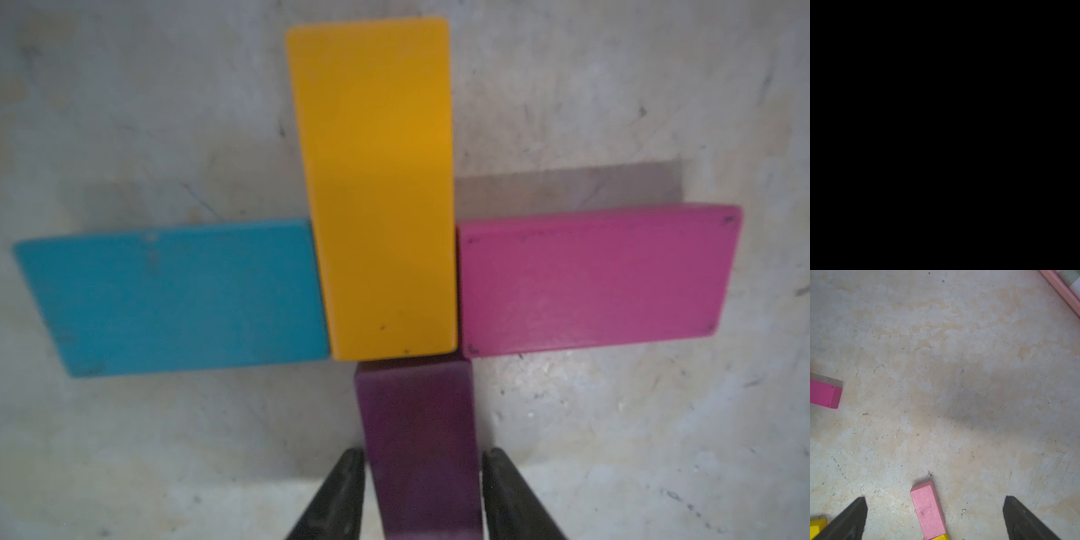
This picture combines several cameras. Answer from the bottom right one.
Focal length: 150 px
1. What about the pink block at pixel (927, 511), within 10 inches of the jaw tips? True or false?
true
